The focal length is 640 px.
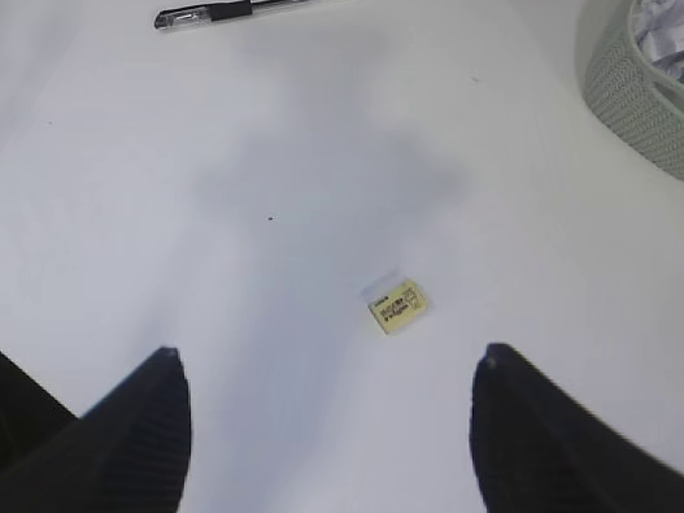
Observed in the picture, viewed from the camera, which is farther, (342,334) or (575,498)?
(342,334)

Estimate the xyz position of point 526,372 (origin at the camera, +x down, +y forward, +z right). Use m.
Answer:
(0.019, 0.104, 0.030)

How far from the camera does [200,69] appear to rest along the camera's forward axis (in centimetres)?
44.0

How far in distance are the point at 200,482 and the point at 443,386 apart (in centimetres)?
16.2

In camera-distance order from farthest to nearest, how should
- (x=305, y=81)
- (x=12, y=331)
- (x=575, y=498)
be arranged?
(x=305, y=81)
(x=12, y=331)
(x=575, y=498)

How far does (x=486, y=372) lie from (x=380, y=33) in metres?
0.39

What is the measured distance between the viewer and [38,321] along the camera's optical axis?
40.4 cm

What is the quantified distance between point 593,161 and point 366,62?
175mm

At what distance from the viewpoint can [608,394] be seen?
0.42m

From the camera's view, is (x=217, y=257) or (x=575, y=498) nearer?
(x=575, y=498)

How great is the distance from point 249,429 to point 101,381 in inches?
3.81

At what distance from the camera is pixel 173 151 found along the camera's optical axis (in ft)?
1.41

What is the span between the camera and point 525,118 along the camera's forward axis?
17.82 inches

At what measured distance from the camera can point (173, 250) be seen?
41.7cm

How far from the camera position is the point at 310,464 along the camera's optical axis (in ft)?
1.32

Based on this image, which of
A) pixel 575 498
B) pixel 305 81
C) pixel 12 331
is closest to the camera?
pixel 575 498

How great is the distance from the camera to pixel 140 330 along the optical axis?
407mm

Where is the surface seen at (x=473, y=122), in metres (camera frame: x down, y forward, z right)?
(-0.095, 0.449, 0.093)

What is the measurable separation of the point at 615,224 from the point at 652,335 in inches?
3.06

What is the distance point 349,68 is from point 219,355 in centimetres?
21.8

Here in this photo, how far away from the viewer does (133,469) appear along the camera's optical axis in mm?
90

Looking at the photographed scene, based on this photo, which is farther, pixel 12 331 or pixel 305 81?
pixel 305 81

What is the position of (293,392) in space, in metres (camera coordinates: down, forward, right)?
(0.086, 0.408, -0.030)
